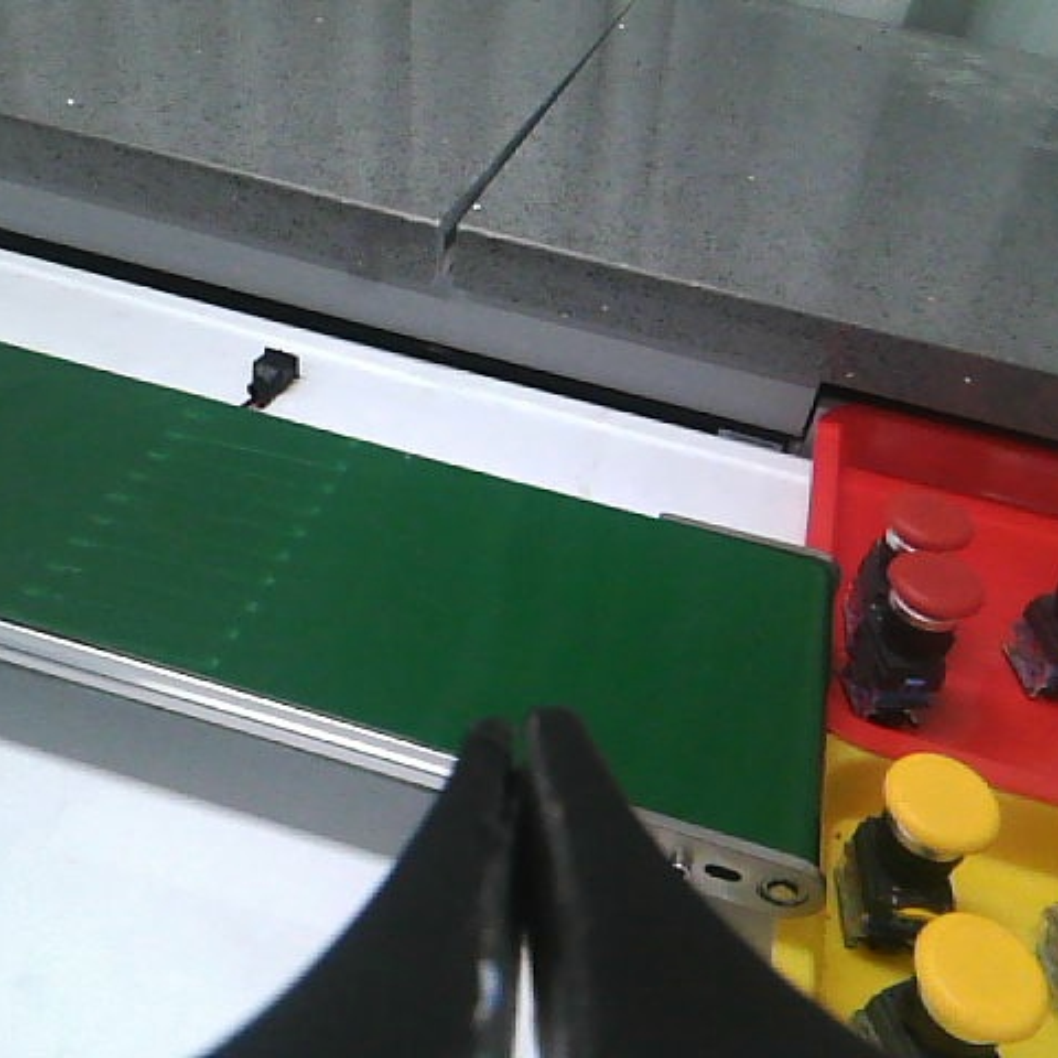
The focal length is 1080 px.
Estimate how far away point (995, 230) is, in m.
0.688
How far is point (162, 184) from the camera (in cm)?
63.1
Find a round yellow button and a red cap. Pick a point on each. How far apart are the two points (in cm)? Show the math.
Round yellow button: at (979, 981), depth ≈ 31.5 cm
Red cap: at (931, 523), depth ≈ 47.4 cm
Difference across the image ≈ 13.7 cm
Depth difference = 47.4 - 31.5 = 15.9 cm
Distance = sqrt(difference across the image^2 + depth difference^2) = sqrt(13.7^2 + 15.9^2) = 21.0 cm
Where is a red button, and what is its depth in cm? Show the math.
Location: (935, 585)
Edges: (891, 587), (981, 587)
Size in pixels = 981 - 891 = 90 px
True size ≈ 3.7 cm
Distance from the camera = focal length * true size / size in pixels = 1080 * 3.7 / 90 = 44.4 cm
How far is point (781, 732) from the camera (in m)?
0.387
